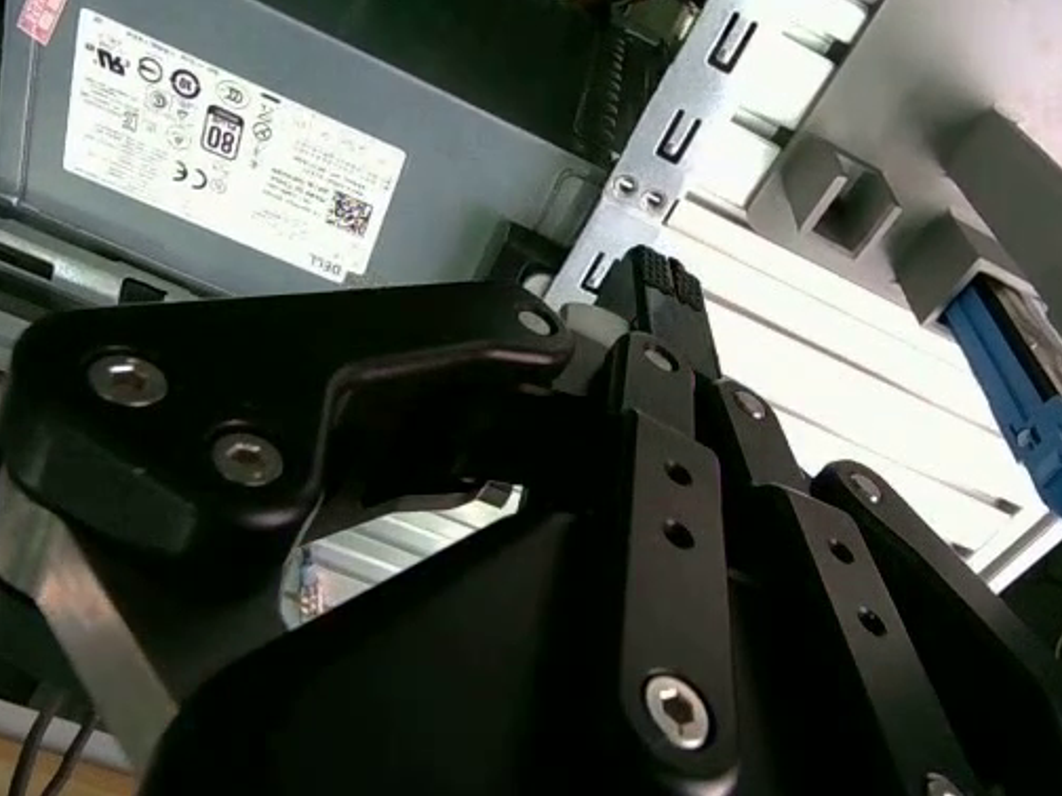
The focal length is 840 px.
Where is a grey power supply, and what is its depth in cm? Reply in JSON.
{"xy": [247, 110], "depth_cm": 19.6}
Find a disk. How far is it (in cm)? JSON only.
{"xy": [1035, 428], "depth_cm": 27.3}
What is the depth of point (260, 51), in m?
0.188
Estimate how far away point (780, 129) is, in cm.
35.2
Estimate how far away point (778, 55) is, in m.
0.333
